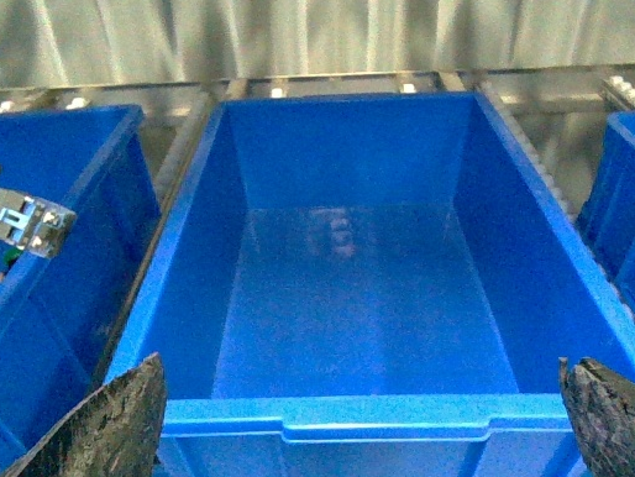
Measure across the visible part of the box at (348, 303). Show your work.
True size ≈ 35.3 cm
Edge pixels: (133, 308), (616, 297)
Size in the image = √((616 - 133)² + (308 - 297)²) = 483 px
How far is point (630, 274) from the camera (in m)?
0.56
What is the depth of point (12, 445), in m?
0.39
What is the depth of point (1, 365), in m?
0.38
